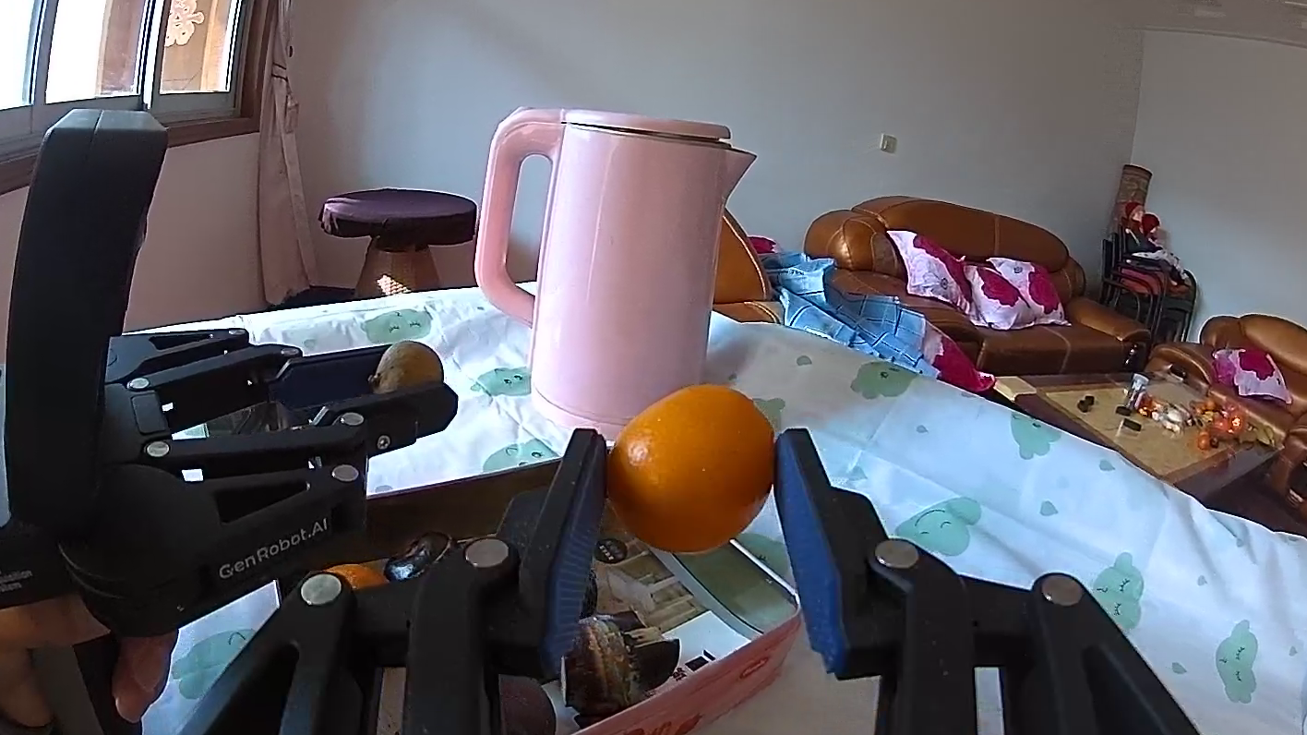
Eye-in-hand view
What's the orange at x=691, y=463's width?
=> approximately 0.037 metres
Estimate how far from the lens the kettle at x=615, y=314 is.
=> approximately 0.386 metres
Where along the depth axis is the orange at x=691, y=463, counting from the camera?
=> approximately 0.110 metres
